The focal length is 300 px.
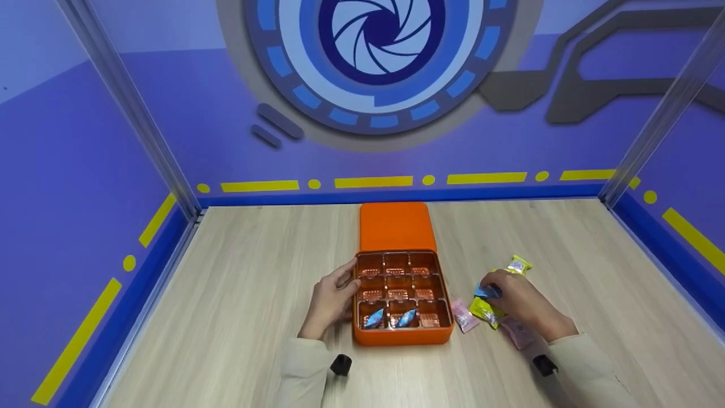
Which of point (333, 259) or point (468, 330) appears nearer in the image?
point (468, 330)

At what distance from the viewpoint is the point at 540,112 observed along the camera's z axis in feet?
2.34

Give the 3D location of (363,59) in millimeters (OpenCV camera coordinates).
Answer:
(11, -292, 626)

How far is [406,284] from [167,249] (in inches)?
24.91

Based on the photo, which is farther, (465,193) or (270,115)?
(465,193)

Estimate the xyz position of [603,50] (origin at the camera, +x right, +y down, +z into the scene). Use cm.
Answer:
(50.6, -30.6, 62.0)

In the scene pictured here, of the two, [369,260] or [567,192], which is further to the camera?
[567,192]

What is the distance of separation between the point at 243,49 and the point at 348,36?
0.21 metres

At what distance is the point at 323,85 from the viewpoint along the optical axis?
0.66m

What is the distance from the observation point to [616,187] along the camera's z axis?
0.83 metres

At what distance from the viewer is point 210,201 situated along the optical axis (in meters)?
0.88

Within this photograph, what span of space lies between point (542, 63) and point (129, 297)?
1.03 metres

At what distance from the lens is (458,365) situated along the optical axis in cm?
54.1

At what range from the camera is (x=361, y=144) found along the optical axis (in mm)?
772

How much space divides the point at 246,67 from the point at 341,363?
607mm

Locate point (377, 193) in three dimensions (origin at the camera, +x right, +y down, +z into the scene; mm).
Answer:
(55, -15, 863)

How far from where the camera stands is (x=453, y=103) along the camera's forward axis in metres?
0.69

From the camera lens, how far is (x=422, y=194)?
86.3 centimetres

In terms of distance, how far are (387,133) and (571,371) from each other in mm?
568

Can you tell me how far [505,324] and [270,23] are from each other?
737mm

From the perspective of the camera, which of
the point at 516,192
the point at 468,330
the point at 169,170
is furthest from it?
the point at 516,192

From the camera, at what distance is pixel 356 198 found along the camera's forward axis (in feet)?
2.86

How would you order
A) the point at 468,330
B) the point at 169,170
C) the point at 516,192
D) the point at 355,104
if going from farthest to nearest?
the point at 516,192 → the point at 169,170 → the point at 355,104 → the point at 468,330
